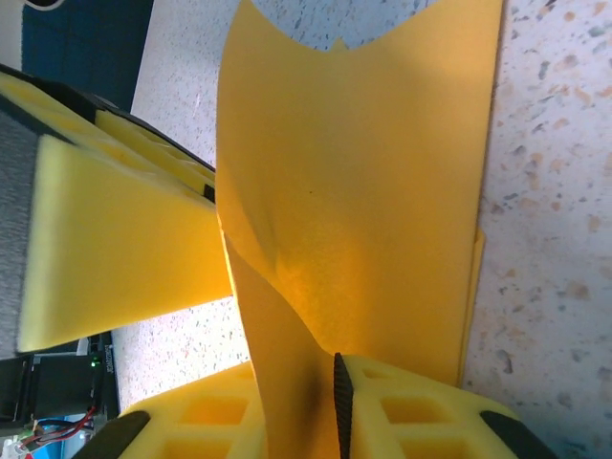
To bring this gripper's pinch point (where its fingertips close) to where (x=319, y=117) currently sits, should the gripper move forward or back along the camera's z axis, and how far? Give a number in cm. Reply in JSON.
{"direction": "forward", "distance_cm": 3.4}

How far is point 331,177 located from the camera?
0.12 meters

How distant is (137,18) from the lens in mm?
537

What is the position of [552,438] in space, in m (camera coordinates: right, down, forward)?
(0.044, 0.037, 0.067)

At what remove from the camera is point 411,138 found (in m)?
0.10

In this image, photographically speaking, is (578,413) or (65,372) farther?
(65,372)

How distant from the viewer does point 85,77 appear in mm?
534

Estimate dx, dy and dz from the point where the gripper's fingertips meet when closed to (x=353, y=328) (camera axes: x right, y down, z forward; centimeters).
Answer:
(1.2, -0.7, 1.4)

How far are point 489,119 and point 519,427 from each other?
63 mm

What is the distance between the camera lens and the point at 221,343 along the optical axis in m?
0.19

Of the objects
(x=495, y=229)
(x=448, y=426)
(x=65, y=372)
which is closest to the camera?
(x=448, y=426)

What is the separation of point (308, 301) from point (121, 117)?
0.260ft

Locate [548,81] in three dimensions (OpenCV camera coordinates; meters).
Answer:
(0.049, -0.031, 0.075)

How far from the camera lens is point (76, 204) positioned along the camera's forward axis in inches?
2.28

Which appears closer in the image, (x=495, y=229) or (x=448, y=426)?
(x=448, y=426)

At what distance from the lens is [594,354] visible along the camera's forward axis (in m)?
0.06

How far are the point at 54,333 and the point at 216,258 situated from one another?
2.9 centimetres

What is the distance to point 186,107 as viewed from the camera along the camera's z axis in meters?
0.30

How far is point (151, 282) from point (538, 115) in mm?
83

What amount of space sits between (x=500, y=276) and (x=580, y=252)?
1.5 cm

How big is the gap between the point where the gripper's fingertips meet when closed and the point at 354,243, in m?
0.04

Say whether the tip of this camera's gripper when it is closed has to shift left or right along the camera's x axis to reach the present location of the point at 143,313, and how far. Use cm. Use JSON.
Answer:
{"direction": "left", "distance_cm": 3.1}

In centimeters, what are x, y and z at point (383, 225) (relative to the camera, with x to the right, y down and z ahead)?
(2.1, -0.2, 10.3)

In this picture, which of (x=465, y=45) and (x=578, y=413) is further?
(x=465, y=45)

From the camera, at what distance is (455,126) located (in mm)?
90

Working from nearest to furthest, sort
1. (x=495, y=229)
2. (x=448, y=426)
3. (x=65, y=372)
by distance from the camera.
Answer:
(x=448, y=426), (x=495, y=229), (x=65, y=372)

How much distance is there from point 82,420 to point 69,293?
1.435 ft
